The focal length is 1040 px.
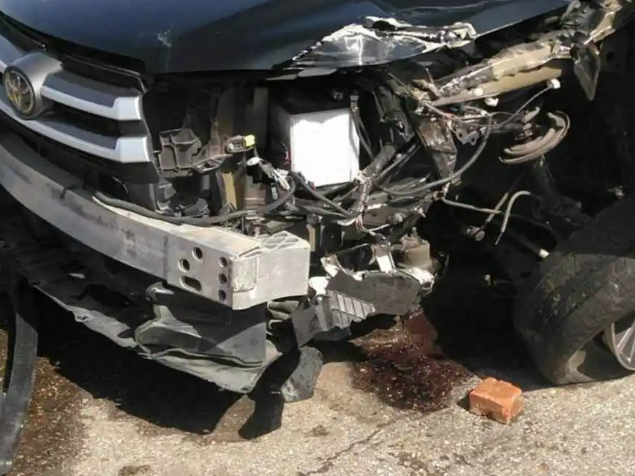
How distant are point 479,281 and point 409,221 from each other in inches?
37.3

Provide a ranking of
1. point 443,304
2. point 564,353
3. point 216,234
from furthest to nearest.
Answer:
point 443,304 > point 564,353 > point 216,234

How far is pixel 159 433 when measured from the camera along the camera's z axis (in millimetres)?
3344

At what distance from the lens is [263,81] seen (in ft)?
9.25

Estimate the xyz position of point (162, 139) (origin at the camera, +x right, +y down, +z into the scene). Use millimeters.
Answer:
(-419, -270, 2860)

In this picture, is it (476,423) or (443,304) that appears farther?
(443,304)

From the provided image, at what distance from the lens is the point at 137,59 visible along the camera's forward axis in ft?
9.20

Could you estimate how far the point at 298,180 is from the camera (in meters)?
2.88

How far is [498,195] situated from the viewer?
339 centimetres

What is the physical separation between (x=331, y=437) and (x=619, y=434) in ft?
2.96

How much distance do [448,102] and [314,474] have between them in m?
1.15

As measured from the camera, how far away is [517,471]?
10.2ft

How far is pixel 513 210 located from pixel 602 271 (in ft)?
1.41

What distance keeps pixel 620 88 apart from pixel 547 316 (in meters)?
0.75

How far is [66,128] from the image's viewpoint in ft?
9.88

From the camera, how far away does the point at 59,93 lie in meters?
2.97

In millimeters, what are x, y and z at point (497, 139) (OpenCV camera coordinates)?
(562, -308, 3219)

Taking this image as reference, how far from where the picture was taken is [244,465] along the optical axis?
10.5 feet

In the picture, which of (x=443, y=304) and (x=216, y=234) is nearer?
(x=216, y=234)

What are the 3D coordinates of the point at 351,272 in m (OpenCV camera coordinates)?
(0.10, 0.10, 3.02)

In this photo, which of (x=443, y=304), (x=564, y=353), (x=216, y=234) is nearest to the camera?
(x=216, y=234)

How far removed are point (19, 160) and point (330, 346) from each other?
1254 mm
